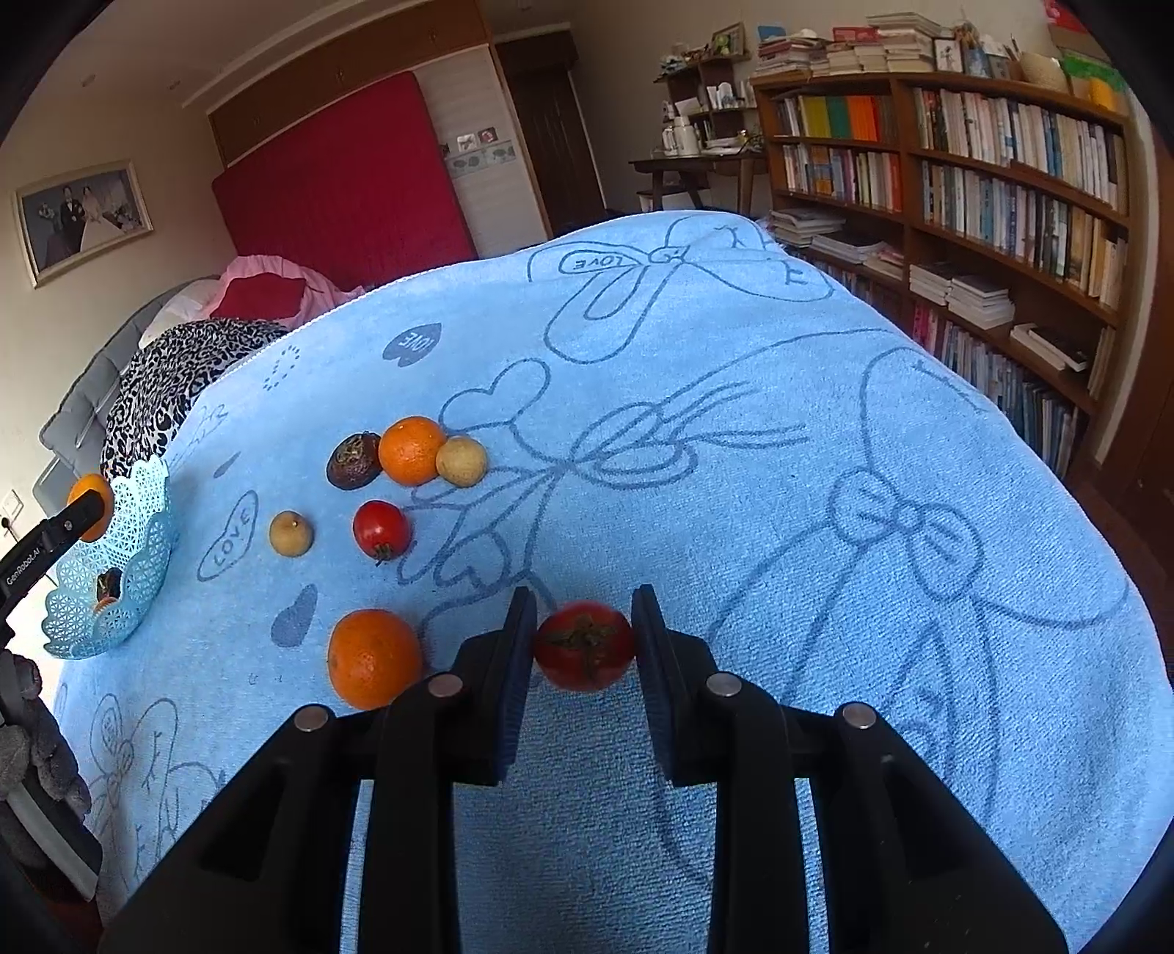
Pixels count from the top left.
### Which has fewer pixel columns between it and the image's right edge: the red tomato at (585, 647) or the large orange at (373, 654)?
the red tomato

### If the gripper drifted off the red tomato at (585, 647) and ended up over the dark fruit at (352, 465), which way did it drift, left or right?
left

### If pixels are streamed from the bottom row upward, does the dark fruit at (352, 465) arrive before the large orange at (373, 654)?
no

